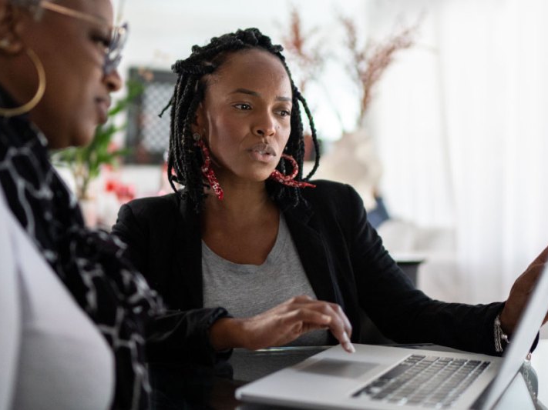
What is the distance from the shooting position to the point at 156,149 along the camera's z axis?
7.34 metres

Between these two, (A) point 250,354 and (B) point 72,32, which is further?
(A) point 250,354

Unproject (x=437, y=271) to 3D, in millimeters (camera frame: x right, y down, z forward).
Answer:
(878, 356, 3856)

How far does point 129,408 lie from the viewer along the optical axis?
742mm

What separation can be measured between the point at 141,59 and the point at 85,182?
331 cm

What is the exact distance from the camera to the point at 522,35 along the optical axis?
11.2ft

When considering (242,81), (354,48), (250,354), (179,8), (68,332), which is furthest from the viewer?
(179,8)

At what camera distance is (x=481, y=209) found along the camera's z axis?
3.68m

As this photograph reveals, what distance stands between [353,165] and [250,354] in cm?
178

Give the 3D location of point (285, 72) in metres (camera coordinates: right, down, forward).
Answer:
(0.02, -0.28, 1.53)

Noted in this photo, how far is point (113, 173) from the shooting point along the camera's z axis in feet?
21.5

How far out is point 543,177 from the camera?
3.30m

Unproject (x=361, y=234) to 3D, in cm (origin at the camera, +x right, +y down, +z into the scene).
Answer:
(20, 7, 161)

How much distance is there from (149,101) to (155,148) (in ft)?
1.58

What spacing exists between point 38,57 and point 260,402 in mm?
446

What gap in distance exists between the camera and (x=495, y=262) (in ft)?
11.8

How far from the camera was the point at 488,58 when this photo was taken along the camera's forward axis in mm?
3645

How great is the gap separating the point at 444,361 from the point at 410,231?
3022 millimetres

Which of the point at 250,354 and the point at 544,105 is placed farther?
the point at 544,105

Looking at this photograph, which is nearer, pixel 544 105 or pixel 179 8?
pixel 544 105

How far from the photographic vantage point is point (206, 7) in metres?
6.96

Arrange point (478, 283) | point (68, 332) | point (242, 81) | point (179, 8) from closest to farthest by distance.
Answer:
point (68, 332)
point (242, 81)
point (478, 283)
point (179, 8)

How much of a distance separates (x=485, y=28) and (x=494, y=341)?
9.05 ft
